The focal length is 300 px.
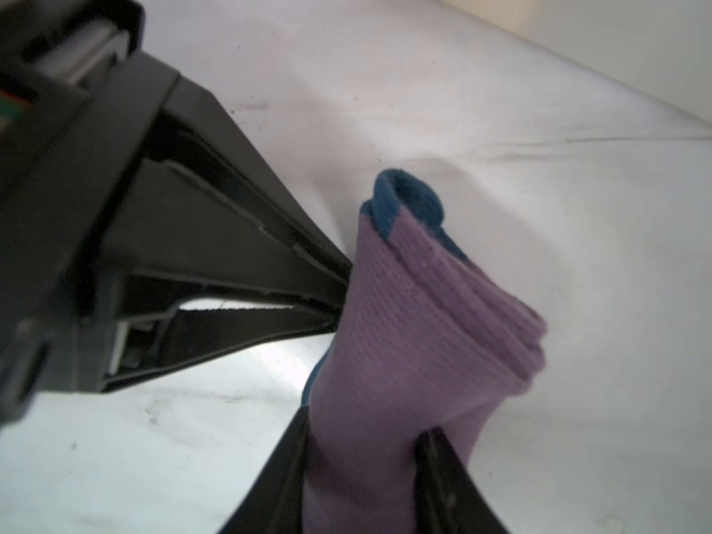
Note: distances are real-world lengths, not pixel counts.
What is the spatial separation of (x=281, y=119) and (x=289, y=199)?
0.058m

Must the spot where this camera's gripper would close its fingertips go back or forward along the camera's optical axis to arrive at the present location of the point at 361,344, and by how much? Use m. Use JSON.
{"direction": "back", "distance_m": 0.025}

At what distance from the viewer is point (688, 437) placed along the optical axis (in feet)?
0.343

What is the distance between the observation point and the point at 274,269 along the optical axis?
2.90 inches

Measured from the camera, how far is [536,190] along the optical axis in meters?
0.111

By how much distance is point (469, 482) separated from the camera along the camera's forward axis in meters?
0.066

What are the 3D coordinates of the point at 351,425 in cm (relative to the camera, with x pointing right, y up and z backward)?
(-0.1, -3.6, -7.4)

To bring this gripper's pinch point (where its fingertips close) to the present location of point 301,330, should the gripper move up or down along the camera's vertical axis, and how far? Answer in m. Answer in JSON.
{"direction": "up", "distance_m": 0.026}

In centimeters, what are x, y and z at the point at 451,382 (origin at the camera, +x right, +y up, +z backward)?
(2.2, -2.4, -6.8)

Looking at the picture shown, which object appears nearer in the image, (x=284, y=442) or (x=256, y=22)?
(x=284, y=442)

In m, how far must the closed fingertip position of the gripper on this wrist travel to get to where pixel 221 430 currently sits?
0.071

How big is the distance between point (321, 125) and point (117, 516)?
185 millimetres

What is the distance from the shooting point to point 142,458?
138 millimetres

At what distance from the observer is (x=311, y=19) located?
0.124 meters

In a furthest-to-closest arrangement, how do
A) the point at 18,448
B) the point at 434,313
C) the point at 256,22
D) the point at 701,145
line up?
the point at 18,448 > the point at 256,22 > the point at 701,145 > the point at 434,313

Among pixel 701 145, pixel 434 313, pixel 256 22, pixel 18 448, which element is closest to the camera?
pixel 434 313

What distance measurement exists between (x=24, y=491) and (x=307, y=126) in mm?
207

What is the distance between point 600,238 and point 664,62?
2.14 inches

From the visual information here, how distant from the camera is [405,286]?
6.7 cm

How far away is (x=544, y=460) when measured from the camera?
11.2 cm

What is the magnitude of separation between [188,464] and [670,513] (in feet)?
0.605

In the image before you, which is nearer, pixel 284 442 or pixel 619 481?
pixel 284 442

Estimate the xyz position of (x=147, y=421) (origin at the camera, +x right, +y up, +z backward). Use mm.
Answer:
(-92, -64, -137)

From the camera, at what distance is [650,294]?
0.347ft

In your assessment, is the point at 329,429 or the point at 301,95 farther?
the point at 301,95

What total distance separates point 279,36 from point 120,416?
0.570ft

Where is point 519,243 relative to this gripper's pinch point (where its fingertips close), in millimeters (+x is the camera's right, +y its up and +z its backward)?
(62, 55, -16)
